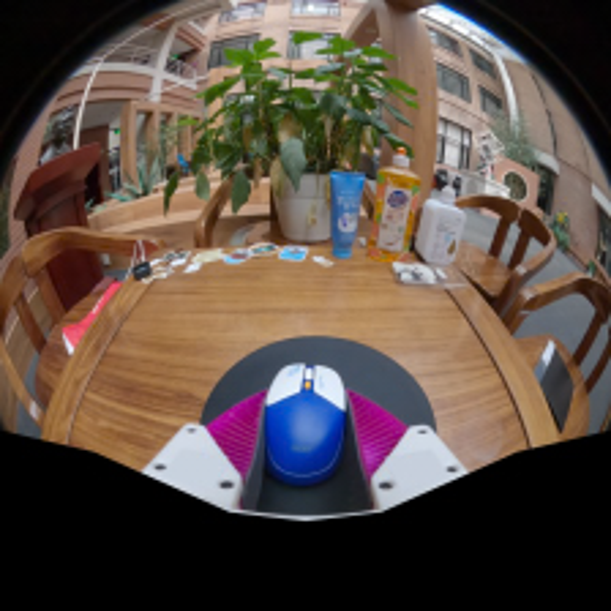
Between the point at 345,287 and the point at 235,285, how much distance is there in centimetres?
16.7

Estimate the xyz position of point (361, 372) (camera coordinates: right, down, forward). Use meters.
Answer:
(0.056, 0.068, 0.229)

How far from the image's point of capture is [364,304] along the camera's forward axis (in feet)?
1.071

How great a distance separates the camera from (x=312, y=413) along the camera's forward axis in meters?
0.126

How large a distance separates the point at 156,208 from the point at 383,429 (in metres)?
2.256

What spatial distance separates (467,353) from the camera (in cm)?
25.0

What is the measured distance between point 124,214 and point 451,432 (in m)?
2.594

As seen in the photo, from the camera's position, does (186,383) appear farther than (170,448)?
Yes

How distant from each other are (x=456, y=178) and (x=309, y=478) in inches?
275.97

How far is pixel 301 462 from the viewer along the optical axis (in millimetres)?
110

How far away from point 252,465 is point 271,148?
83.1cm

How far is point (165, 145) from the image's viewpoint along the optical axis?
13.611 ft

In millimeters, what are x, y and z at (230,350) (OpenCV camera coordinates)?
(-83, 51, 252)

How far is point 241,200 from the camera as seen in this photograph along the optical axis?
2.295 feet

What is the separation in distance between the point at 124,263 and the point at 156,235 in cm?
51.6

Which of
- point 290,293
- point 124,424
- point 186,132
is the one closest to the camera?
point 124,424

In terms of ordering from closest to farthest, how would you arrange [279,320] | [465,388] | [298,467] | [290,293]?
[298,467]
[465,388]
[279,320]
[290,293]

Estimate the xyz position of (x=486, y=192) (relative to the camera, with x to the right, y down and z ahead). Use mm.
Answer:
(3832, -2381, 3468)

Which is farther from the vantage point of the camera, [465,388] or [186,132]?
[186,132]

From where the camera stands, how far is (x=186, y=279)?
36.9 cm

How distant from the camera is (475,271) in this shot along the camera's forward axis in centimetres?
79.3

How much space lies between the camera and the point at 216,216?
813mm
